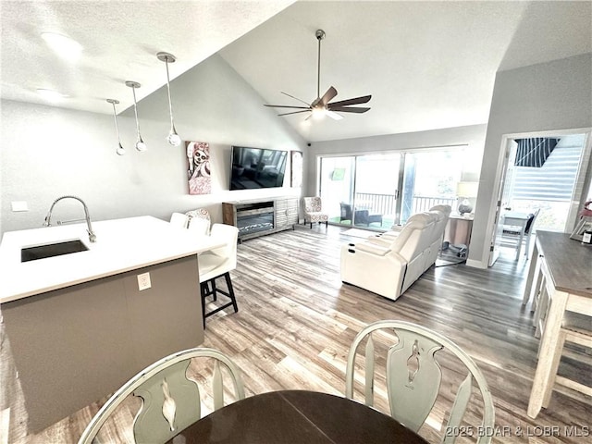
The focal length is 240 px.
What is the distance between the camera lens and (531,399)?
149 cm

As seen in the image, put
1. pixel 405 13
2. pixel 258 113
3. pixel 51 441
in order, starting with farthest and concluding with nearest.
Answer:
1. pixel 258 113
2. pixel 405 13
3. pixel 51 441

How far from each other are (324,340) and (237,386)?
146 cm

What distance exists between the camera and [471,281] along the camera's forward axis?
132 inches

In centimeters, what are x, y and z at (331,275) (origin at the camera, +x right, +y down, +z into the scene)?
(54, 80, 356)

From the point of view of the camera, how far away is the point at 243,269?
3.73m

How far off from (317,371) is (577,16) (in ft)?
14.2

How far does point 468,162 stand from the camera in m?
4.80

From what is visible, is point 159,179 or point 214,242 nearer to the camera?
point 214,242

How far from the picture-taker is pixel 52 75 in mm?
2102

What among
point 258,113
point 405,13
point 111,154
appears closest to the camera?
point 405,13

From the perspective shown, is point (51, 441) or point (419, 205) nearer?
point (51, 441)

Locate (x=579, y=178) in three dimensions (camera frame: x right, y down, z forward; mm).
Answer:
(3752, -569, 3131)

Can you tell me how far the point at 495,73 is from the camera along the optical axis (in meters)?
3.45

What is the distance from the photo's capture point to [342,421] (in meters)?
0.78

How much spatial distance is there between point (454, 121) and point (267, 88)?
3.97 m

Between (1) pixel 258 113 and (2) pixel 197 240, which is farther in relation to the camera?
(1) pixel 258 113

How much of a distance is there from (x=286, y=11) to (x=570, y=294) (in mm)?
4229

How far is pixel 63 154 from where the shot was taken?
10.7 feet

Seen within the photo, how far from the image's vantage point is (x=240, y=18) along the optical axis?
54.8 inches

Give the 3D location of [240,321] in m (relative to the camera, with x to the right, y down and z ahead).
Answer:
(-0.58, 1.02, 2.43)

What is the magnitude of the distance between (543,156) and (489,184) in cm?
279

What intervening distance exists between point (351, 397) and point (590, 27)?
14.3ft
